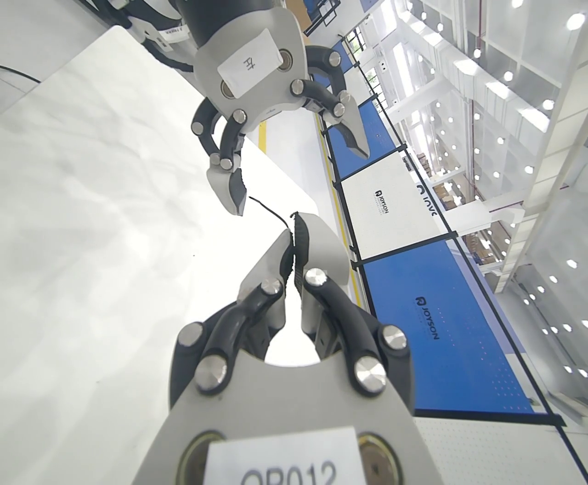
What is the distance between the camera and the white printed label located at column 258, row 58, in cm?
~13.3 cm

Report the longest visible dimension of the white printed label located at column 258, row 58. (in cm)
~4.0 cm

